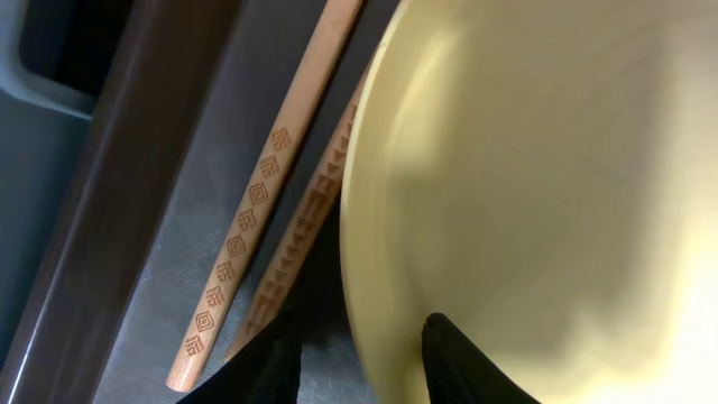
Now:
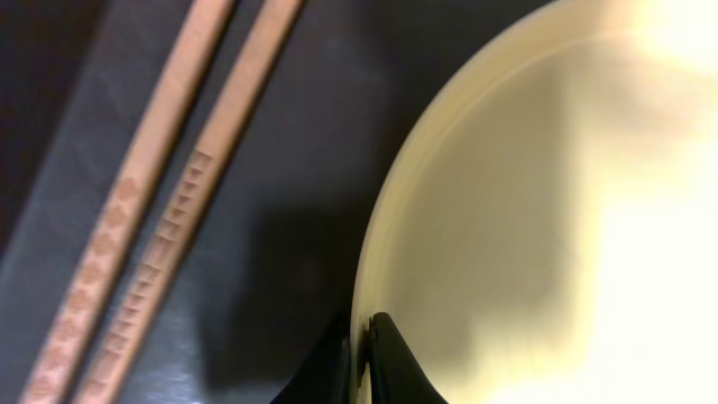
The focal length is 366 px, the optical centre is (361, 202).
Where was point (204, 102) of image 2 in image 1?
[355, 51]
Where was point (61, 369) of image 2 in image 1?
[218, 308]
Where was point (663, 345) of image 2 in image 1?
out of view
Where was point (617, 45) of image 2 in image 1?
out of view
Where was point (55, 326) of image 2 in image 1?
[213, 268]
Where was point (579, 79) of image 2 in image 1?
out of view
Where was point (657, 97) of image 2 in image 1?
out of view
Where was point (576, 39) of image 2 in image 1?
out of view
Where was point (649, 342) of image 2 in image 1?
out of view
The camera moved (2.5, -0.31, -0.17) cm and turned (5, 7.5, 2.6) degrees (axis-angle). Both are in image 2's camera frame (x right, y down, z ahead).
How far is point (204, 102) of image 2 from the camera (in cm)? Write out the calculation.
Same point in image 1: (355, 51)
Lens distortion: small
Corrected for the turn = (355, 51) rotated by (-5, -7.5, -2.6) degrees = (302, 87)
Parallax in x = 302 - 204 = 98 px
Pixels from centre = 302 - 361 = -59 px
Depth = (focal length * move right - pixels from centre * move ahead) / parallax = (366 * 2.5 - (-59) * (-0.17)) / 98 = (915 - 10.03) / 98 = 904.97 / 98 = 9.2 cm
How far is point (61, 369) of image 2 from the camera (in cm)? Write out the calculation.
Same point in image 1: (218, 308)
Lens distortion: small
Corrected for the turn = (218, 308) rotated by (-5, -7.5, -2.6) degrees = (160, 360)
Parallax in x = 160 - 61 = 99 px
Pixels from centre = 160 - 361 = -201 px
Depth = (focal length * move right - pixels from centre * move ahead) / parallax = (366 * 2.5 - (-201) * (-0.17)) / 99 = (915 - 34.17) / 99 = 880.83 / 99 = 8.9 cm
